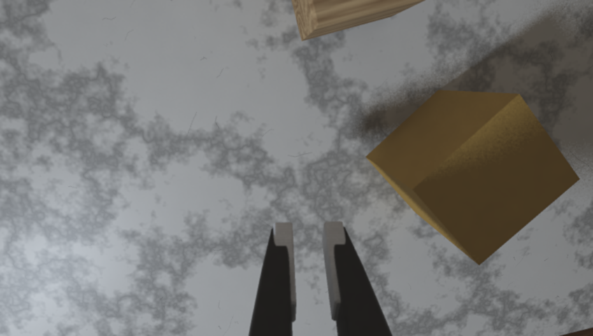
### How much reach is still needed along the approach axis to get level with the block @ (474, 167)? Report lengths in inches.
0.4 inches.

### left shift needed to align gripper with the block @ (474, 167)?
No.

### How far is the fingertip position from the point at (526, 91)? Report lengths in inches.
5.2 inches.

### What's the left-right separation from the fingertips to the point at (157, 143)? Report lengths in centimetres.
Left by 6.3 centimetres.

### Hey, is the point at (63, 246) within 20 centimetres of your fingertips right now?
Yes.

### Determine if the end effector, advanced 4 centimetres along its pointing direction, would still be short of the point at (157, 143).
Yes.

